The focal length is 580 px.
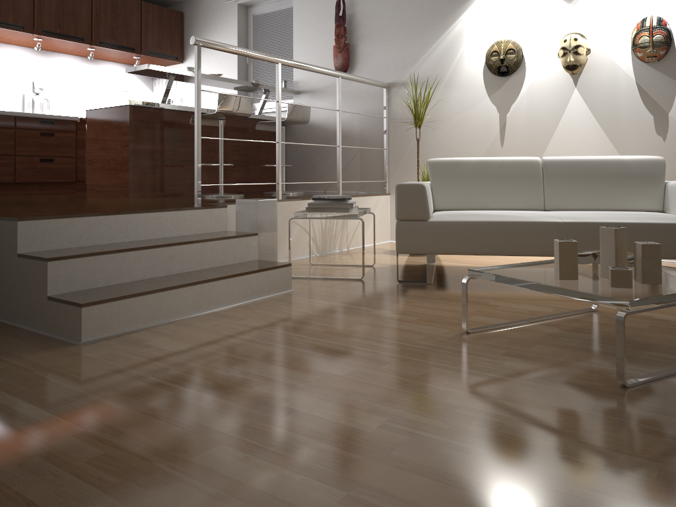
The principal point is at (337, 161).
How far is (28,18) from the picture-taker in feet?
18.6

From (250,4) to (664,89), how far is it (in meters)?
4.42

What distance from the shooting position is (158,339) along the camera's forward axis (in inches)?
87.2

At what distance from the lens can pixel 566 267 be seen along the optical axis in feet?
6.71

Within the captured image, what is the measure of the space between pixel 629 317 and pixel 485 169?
56.2 inches

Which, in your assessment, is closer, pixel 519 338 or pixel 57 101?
pixel 519 338

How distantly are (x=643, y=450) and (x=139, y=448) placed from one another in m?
1.15

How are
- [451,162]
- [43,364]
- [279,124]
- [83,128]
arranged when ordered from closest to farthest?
[43,364] < [451,162] < [279,124] < [83,128]

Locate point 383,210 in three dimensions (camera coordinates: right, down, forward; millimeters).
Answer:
(417, 455, 5335)

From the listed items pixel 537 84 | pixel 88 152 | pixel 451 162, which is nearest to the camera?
pixel 451 162

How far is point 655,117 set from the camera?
4152mm

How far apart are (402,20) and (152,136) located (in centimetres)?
248

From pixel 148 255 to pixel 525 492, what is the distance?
2.01 m

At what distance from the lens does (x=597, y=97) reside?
173 inches

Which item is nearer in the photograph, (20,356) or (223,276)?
(20,356)

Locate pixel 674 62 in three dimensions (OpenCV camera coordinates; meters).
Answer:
(2.38, -0.70, 4.09)

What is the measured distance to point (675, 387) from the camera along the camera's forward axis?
1.69 metres

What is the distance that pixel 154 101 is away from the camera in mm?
7479

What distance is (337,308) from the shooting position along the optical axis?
8.90ft

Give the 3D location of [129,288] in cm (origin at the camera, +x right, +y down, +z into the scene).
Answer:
(-88, 54, 245)

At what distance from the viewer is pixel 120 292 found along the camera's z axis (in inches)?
93.0

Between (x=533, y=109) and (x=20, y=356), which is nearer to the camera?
(x=20, y=356)

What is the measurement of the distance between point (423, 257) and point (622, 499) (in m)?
3.25
